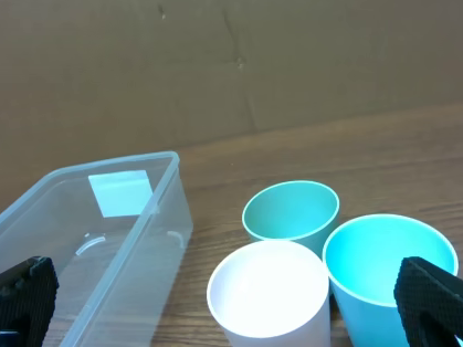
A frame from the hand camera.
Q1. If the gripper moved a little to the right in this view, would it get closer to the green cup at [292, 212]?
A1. Yes.

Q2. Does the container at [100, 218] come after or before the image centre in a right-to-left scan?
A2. After.

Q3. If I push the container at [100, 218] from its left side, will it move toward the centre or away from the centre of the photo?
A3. Toward the centre.

